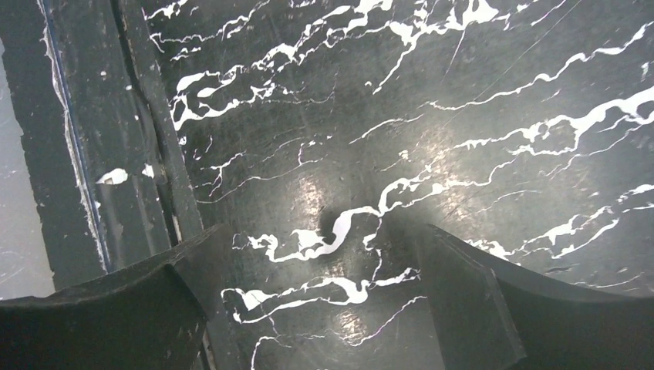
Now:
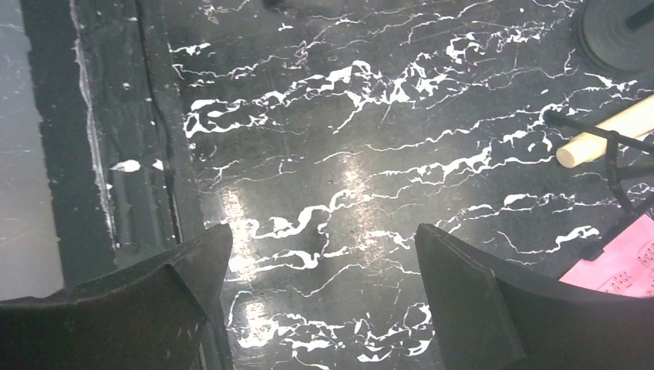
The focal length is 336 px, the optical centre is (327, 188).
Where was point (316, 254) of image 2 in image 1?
[364, 282]
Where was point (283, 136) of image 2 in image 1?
[299, 108]
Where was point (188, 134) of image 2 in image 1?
[176, 126]
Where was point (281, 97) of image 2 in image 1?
[292, 51]
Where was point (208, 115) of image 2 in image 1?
[198, 95]
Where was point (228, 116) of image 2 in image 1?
[223, 93]
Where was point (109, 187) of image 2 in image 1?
[98, 206]
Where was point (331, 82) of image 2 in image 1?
[363, 14]
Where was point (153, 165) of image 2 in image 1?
[143, 172]
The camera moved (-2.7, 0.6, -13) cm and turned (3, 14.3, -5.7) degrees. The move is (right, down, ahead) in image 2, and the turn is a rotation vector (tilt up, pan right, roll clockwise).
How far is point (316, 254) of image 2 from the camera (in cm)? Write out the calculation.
Same point in image 1: (364, 282)
Lens distortion: small
With the camera's turn undone = (364, 282) rotated by (-3, -14.3, 5.7) degrees = (269, 301)
Parallax in x = 269 - 316 = -47 px
Pixels from centre = 269 - 327 = -58 px
Depth = (focal length * move right - pixels from centre * move ahead) / parallax = (336 * (-2.7) - (-58) * (-13)) / (-47) = (-907.2 - 754) / (-47) = -1661.2 / (-47) = 35.3 cm
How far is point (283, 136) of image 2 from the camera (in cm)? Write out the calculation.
Same point in image 1: (299, 108)
Lens distortion: small
With the camera's turn undone = (299, 108) rotated by (-3, -14.3, 5.7) degrees = (220, 116)
Parallax in x = 220 - 283 = -63 px
Pixels from centre = 220 - 327 = -107 px
Depth = (focal length * move right - pixels from centre * move ahead) / parallax = (336 * (-2.7) - (-107) * (-13)) / (-63) = (-907.2 - 1391) / (-63) = -2298.2 / (-63) = 36.5 cm
